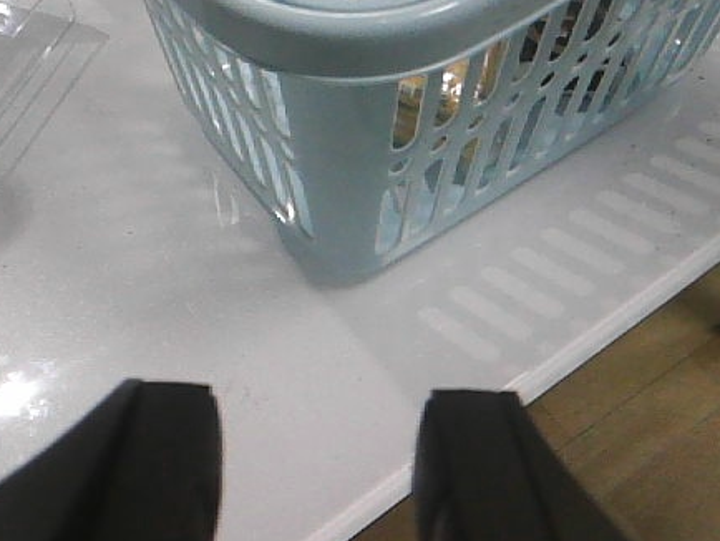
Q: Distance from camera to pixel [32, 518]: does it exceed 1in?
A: Yes.
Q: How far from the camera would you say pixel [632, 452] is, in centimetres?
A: 115.8cm.
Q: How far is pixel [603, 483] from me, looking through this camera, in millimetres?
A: 1134mm.
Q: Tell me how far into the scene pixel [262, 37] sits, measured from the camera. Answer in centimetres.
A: 22.4cm.
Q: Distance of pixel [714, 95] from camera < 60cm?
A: Yes.
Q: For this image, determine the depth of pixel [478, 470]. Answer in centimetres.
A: 9.5cm.
